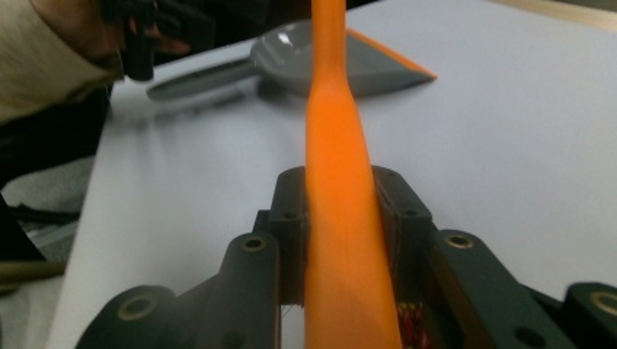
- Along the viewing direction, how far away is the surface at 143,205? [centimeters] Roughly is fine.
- 23 centimeters
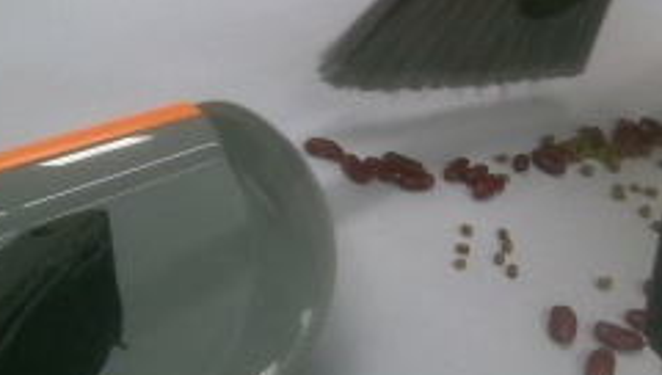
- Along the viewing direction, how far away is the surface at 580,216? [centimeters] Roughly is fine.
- 25 centimeters
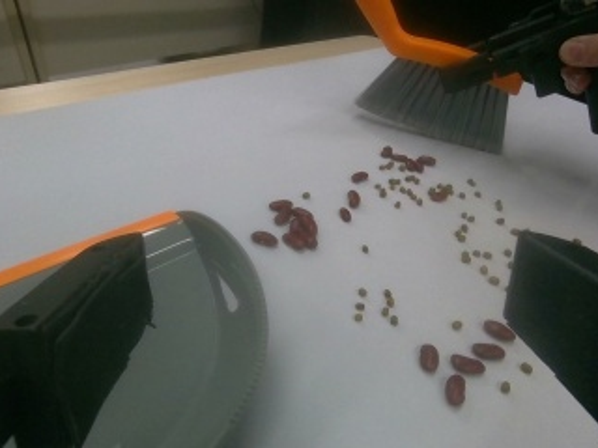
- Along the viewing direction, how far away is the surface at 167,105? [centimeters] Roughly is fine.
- 37 centimeters
